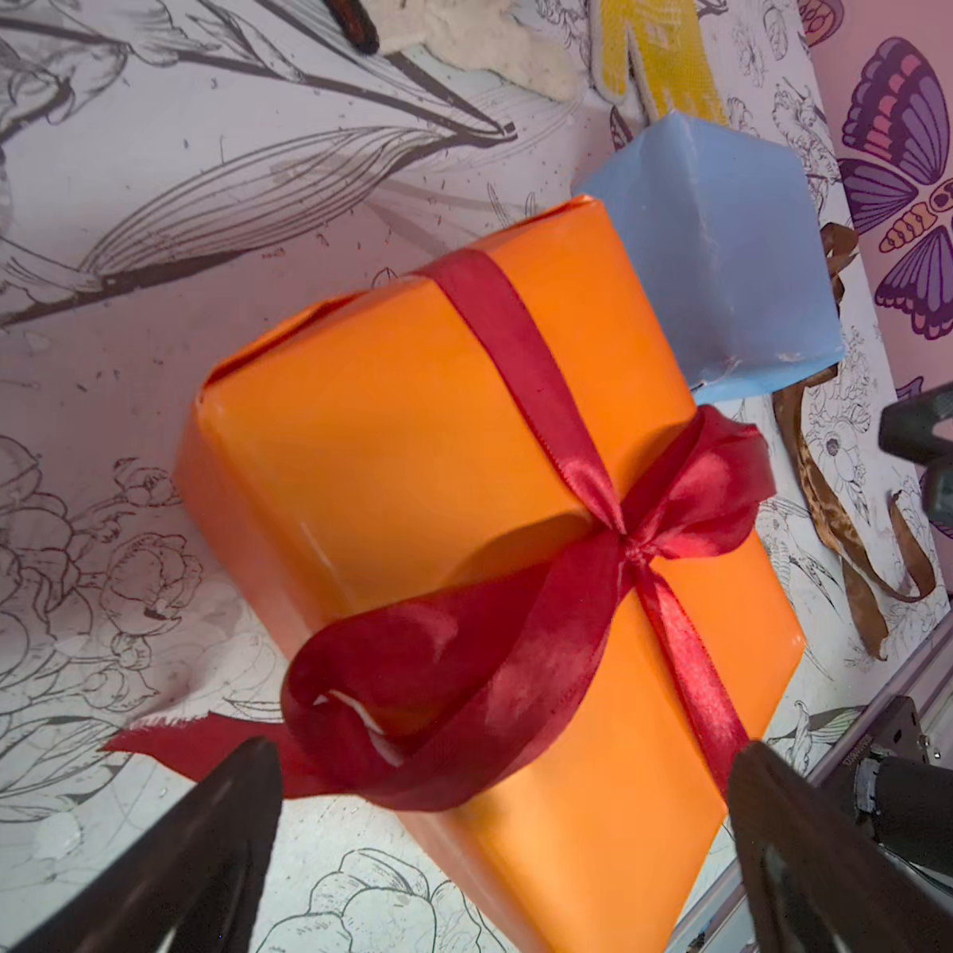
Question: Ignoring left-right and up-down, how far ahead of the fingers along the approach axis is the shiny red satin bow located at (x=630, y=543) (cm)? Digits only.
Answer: 6.1

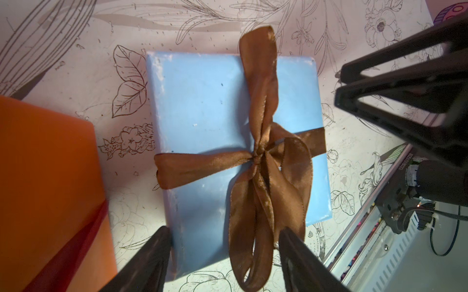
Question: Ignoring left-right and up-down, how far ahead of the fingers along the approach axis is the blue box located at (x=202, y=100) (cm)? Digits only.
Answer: 4.2

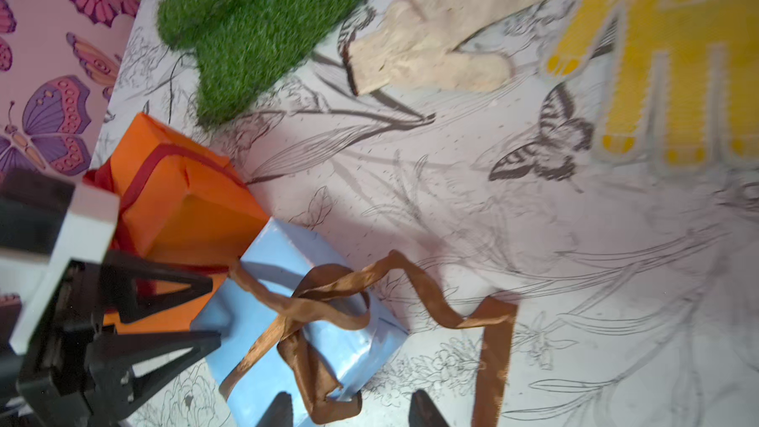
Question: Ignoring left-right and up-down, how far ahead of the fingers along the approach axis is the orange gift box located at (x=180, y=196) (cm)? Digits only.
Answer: 17.5

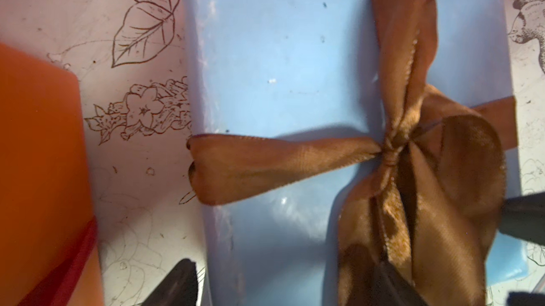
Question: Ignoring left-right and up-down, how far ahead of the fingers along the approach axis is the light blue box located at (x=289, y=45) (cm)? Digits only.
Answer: 3.1

